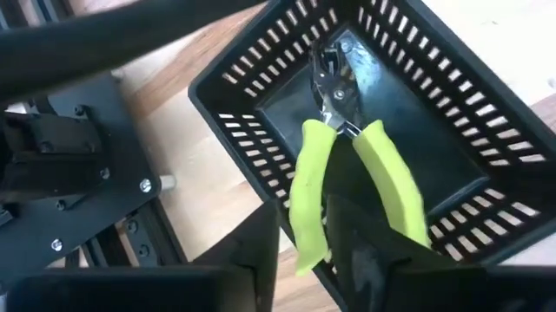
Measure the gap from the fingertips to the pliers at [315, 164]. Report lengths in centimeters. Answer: ~3.1 centimetres
